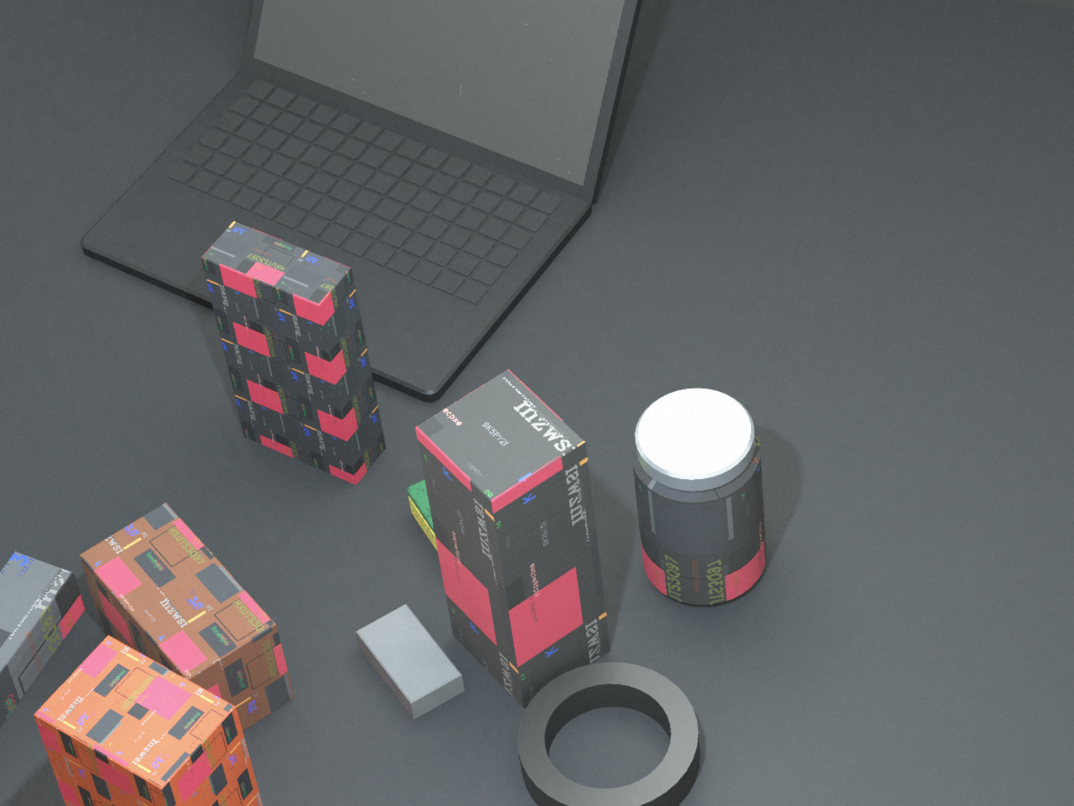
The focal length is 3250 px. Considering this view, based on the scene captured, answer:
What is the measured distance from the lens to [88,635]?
6.747 feet

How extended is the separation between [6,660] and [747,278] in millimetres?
568

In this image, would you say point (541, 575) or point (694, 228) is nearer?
point (541, 575)

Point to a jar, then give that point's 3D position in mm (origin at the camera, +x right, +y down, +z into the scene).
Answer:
(699, 496), at (97, 56, 1944)

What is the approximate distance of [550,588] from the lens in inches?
75.91

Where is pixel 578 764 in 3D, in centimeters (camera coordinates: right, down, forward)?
(2.5, 21.8, 195.9)

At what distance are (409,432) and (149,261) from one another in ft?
0.796

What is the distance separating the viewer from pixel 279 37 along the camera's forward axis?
2.348 meters

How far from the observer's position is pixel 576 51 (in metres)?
2.226

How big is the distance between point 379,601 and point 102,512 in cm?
20.4

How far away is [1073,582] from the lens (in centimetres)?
201.4

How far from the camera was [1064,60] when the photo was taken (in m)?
2.316

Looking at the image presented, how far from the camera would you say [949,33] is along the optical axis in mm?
2345

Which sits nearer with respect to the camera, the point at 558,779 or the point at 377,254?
the point at 558,779

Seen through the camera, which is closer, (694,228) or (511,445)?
(511,445)

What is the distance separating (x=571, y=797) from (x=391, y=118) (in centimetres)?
60.5

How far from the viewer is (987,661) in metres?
1.981

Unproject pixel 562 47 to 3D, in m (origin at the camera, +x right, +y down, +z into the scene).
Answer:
(0.018, -0.244, 2.232)
